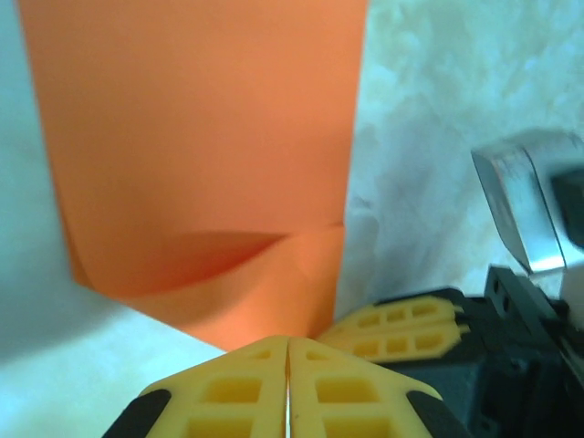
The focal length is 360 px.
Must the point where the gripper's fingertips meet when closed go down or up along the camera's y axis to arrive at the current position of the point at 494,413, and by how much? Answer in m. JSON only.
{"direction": "down", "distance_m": 0.027}

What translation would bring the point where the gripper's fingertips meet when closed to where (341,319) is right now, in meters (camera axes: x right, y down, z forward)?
(0.025, 0.011, 0.071)

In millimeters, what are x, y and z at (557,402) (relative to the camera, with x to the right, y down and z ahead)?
(82, 54, 107)

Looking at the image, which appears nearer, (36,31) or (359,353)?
(36,31)

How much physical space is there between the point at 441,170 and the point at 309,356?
0.139m

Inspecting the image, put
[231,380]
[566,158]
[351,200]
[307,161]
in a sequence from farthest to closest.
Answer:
[351,200]
[307,161]
[566,158]
[231,380]

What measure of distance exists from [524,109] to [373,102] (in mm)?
144

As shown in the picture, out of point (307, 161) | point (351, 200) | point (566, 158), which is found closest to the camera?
point (566, 158)

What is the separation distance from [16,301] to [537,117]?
11.43 inches

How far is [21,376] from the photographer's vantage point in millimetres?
91

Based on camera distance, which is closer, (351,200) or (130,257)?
(130,257)

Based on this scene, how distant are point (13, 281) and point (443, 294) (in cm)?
14.7

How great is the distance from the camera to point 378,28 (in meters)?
0.128

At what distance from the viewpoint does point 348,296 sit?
0.166m

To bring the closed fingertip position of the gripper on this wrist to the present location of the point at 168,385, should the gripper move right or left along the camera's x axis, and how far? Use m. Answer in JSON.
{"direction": "left", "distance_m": 0.022}

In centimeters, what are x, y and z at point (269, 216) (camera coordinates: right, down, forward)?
(-0.6, -0.2, 12.3)

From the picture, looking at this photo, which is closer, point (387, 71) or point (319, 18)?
point (319, 18)

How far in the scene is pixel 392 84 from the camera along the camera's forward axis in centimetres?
14.1

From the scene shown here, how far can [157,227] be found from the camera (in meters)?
0.100

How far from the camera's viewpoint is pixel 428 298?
15.0cm

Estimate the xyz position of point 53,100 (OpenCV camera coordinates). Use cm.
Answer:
(-5.0, -2.6, 7.7)

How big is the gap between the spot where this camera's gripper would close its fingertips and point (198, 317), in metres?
0.038

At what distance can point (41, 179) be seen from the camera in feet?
0.264

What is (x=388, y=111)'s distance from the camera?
14.4cm

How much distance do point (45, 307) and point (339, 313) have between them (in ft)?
0.383

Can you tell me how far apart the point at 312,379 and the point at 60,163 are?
0.072m

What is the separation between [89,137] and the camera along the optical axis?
8.3 cm
